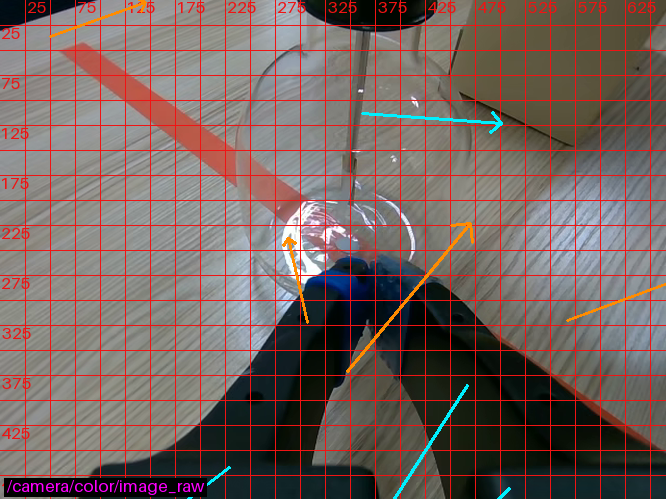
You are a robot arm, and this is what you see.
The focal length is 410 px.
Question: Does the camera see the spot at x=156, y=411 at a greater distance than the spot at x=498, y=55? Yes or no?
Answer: No.

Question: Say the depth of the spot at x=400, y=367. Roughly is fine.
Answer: It's roughly 11 cm from the lens.

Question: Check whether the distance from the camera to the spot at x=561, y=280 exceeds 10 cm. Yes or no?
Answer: Yes.

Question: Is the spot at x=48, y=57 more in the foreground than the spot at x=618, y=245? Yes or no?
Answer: No.

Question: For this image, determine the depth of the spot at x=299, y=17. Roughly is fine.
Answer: The depth is 32 cm.

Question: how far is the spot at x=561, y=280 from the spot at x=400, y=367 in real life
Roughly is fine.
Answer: Around 13 cm.

